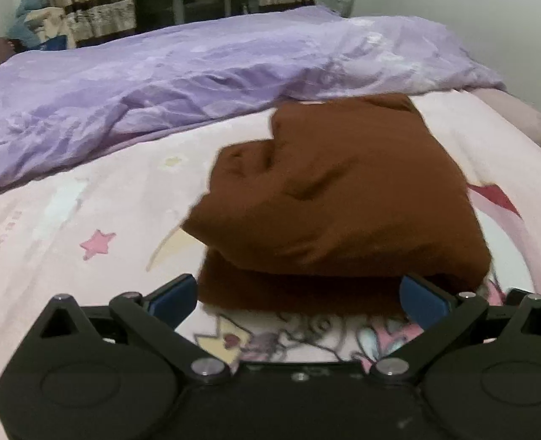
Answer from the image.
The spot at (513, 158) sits 43 centimetres from the camera.
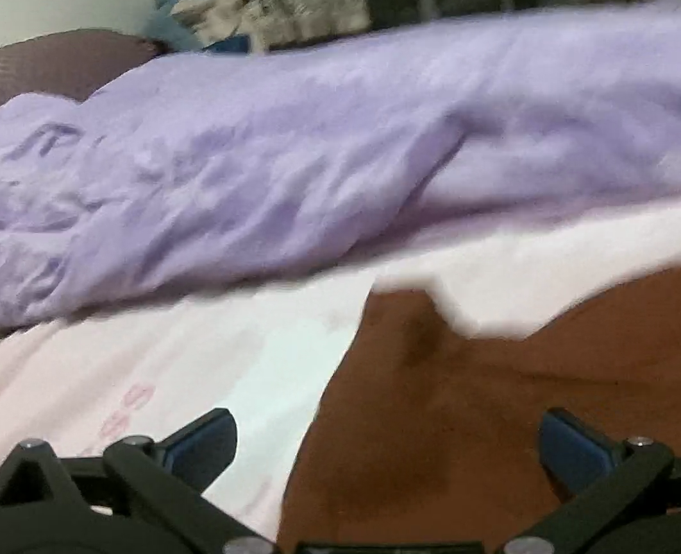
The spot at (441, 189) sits 34 centimetres from the camera.
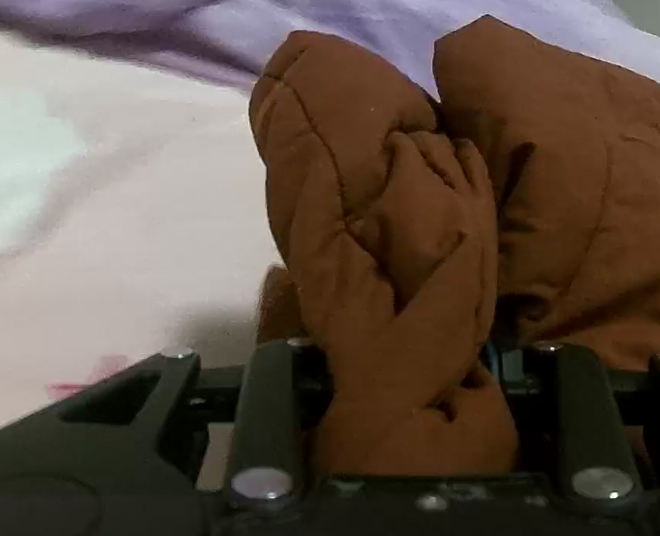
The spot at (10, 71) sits 32 centimetres from the camera.
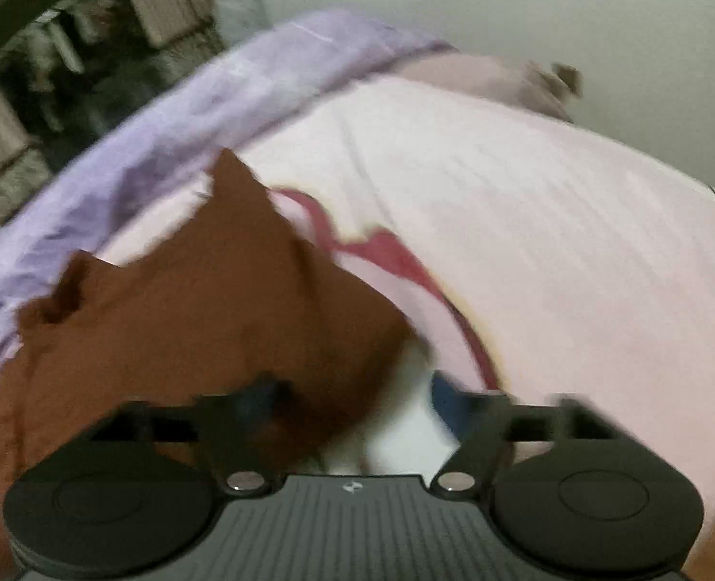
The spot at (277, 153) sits 43 centimetres from the camera.
